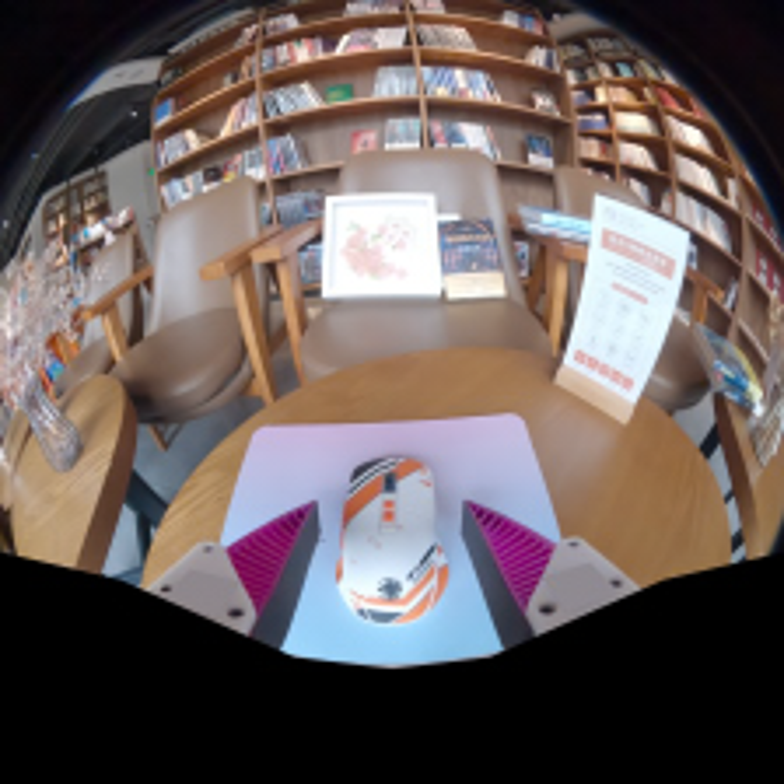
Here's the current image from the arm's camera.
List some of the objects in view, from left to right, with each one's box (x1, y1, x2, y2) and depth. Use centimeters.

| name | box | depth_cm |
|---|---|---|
| brown leather chair | [84, 178, 280, 424] | 59.1 |
| small wooden table | [144, 350, 732, 584] | 19.7 |
| pink blue mouse pad | [220, 413, 560, 665] | 11.8 |
| brown leather chair | [252, 150, 553, 382] | 60.8 |
| white framed picture | [322, 192, 441, 298] | 70.8 |
| white orange computer mouse | [336, 458, 448, 626] | 15.3 |
| dark blue book | [438, 220, 500, 276] | 68.7 |
| white menu sign | [564, 196, 690, 420] | 20.4 |

